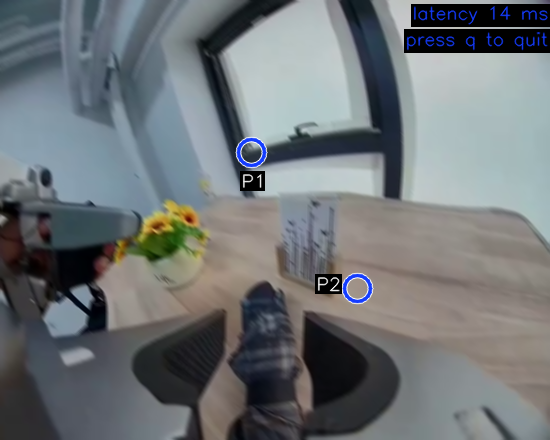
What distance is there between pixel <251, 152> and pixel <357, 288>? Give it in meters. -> approximately 0.982 meters
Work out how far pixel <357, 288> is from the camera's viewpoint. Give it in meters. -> approximately 0.218 meters
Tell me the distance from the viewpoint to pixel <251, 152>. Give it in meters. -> approximately 0.995 meters
